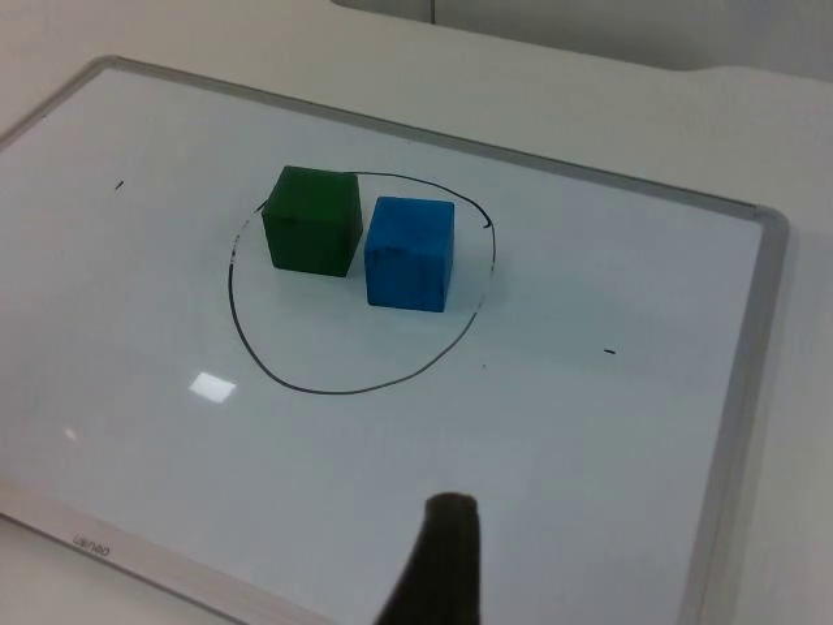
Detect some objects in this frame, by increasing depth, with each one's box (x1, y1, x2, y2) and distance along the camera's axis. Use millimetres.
- whiteboard: [0, 59, 787, 625], 445 mm
- blue cube: [364, 197, 454, 312], 469 mm
- green cube: [262, 167, 363, 277], 489 mm

